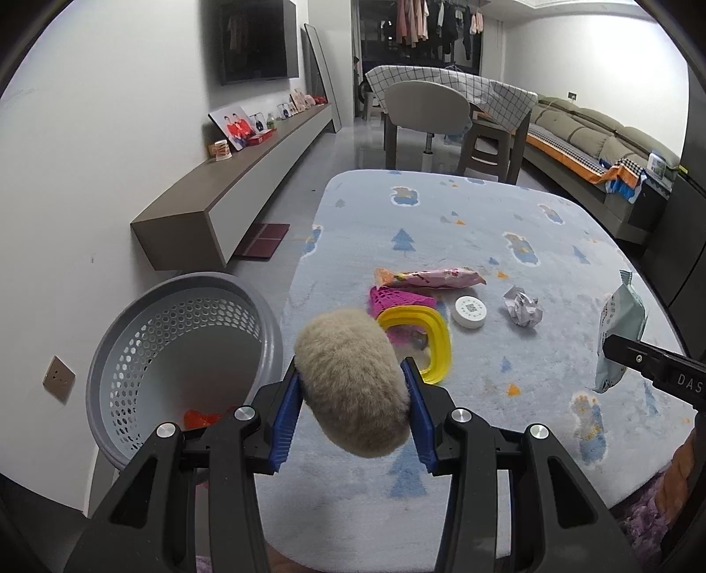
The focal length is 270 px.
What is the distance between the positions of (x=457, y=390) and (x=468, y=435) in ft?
0.578

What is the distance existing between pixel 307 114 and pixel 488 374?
2.216m

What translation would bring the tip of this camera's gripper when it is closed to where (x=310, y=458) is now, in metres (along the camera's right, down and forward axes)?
(-0.034, 0.095, 0.055)

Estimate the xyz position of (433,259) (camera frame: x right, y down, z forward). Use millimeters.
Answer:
(108, -49, 357)

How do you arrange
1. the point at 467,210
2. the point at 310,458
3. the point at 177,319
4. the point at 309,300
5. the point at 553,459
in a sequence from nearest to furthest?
the point at 553,459, the point at 310,458, the point at 309,300, the point at 177,319, the point at 467,210

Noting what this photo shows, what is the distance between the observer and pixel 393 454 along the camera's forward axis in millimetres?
188

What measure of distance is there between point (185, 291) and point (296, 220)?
101.9cm

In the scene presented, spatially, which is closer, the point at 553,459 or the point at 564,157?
the point at 553,459

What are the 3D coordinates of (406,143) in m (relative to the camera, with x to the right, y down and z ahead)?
(0.557, -1.614, 2.523)

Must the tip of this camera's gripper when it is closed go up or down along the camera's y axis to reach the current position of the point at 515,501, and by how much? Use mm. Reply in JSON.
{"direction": "down", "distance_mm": 27}

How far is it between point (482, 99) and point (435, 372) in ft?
3.948

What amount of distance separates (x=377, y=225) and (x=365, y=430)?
36.3 cm

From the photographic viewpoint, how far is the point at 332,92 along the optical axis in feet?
8.584

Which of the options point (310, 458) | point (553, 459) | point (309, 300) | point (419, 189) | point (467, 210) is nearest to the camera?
point (553, 459)

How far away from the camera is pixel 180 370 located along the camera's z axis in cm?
36.2

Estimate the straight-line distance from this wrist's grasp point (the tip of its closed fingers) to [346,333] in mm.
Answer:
37

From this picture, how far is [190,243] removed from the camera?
0.679 metres

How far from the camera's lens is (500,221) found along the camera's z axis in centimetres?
43.6

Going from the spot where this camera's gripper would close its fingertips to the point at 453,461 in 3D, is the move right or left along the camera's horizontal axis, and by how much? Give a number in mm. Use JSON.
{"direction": "right", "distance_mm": 29}

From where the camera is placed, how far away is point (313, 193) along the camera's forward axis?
1499 mm

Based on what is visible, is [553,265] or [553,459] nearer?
[553,459]

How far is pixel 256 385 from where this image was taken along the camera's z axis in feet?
0.676

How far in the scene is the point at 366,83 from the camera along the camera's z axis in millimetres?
3371

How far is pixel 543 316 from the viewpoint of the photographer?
28.1 centimetres

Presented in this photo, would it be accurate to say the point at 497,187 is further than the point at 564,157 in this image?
No

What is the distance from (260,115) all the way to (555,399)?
1.723 meters

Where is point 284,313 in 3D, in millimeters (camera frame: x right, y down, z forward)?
(-77, 20, 293)
